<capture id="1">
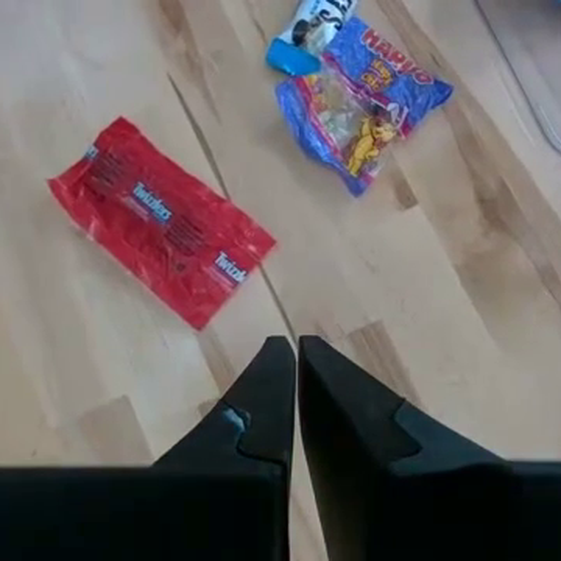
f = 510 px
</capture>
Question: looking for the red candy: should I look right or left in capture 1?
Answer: left

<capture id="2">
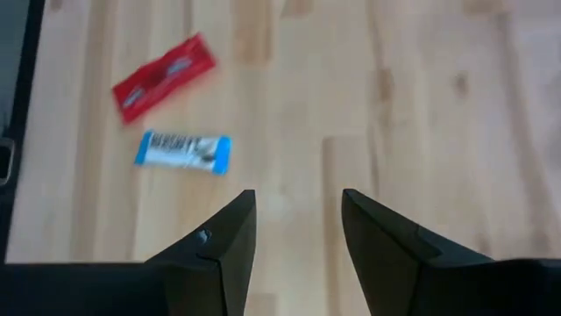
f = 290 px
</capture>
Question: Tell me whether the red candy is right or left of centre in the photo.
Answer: left

